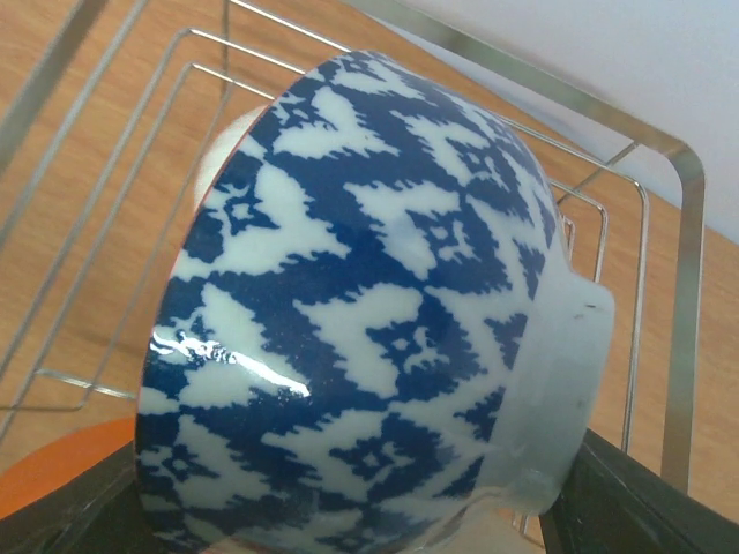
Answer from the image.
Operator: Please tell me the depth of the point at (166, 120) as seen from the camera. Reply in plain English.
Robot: From the viewpoint of this photo, the point at (166, 120) is 28.8 cm away.
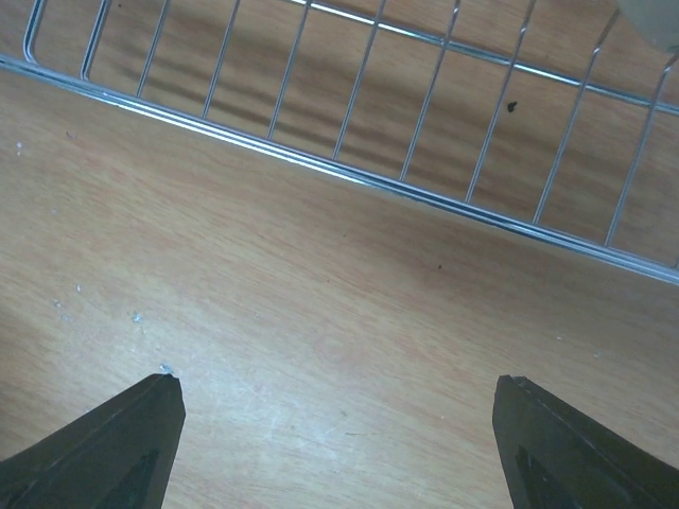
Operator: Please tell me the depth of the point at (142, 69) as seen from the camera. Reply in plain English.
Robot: From the viewpoint of this photo, the point at (142, 69) is 20.8 cm away.
